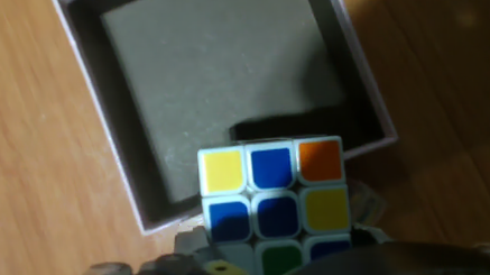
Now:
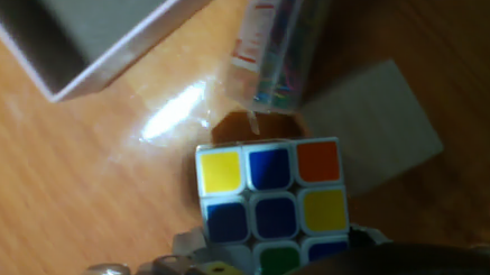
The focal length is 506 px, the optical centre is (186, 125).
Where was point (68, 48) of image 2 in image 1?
[155, 172]
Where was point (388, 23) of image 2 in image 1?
[418, 231]
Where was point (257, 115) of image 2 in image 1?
hidden
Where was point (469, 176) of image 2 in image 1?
out of view
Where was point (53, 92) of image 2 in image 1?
[147, 229]
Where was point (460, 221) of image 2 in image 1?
out of view
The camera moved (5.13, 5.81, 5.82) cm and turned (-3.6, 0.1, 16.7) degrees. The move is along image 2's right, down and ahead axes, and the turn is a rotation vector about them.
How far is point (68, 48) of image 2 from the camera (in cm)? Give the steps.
Match in image 1: (155, 172)
Lens distortion: small
Without the rotation = (155, 172) rotated by (3.6, -0.1, -16.7) degrees = (164, 148)
Shift in y = 148 − 48 = 100 px
Pixels from centre = 148 − 125 = 23 px
Depth = (focal length × move down − pixels from centre × move ahead) ÷ shift = (506 × 5.81 − 23 × 5.82) ÷ 100 = (2939.86 − 133.86) ÷ 100 = 2806 ÷ 100 = 28.1 cm
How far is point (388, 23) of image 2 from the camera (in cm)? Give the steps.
Match in image 1: (418, 231)
Lens distortion: small
Without the rotation = (418, 231) rotated by (3.6, -0.1, -16.7) degrees = (431, 128)
Shift in y = 128 − 23 = 105 px
Pixels from centre = 128 − 125 = 3 px
Depth = (focal length × move down − pixels from centre × move ahead) ÷ shift = (506 × 5.81 − 3 × 5.82) ÷ 105 = (2939.86 − 17.46) ÷ 105 = 2922.4 ÷ 105 = 27.8 cm
